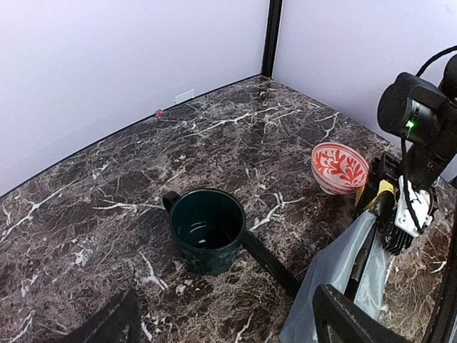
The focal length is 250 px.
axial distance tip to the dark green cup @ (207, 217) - 22.2 centimetres
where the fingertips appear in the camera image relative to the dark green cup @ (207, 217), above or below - below
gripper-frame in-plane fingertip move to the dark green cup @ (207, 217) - left by 2.5 centimetres, down by 10.9 centimetres
